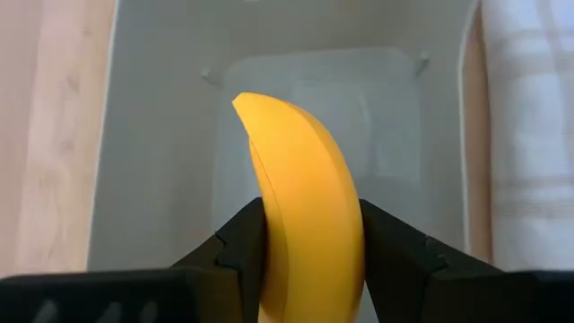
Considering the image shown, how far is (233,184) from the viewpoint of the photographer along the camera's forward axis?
182mm

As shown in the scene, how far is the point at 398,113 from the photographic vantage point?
0.16 m

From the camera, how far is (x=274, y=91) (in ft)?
0.59

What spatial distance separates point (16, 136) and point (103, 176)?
0.20 meters

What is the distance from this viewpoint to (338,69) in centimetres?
17.3

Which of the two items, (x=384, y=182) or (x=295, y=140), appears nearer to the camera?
(x=295, y=140)

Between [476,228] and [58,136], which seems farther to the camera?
[58,136]

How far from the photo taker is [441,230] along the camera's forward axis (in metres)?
0.14

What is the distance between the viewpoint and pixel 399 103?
162mm

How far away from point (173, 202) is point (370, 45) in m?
0.14

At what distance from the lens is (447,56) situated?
137 mm

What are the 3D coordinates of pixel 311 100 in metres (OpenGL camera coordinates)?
(0.013, 0.038, -0.175)

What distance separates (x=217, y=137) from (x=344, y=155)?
0.263ft

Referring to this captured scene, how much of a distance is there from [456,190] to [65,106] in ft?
0.91

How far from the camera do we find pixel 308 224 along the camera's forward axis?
8.5 cm

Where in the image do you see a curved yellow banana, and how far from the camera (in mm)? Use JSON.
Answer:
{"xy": [300, 187], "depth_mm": 88}

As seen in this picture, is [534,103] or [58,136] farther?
[58,136]

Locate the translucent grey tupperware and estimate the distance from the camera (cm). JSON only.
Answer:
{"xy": [161, 135], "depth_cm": 13.9}

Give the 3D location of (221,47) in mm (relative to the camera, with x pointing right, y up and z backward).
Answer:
(-40, 68, -168)
